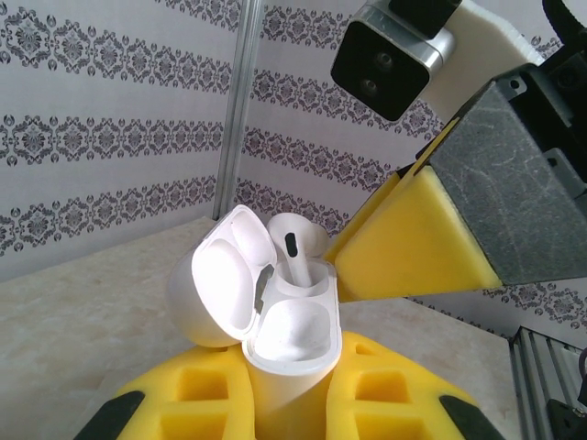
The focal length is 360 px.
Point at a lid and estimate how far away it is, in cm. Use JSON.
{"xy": [213, 289], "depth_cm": 7.3}
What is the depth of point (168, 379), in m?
0.067
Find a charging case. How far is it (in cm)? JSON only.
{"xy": [286, 327], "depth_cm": 8.6}
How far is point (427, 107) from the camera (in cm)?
69.7
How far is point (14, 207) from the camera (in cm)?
52.0
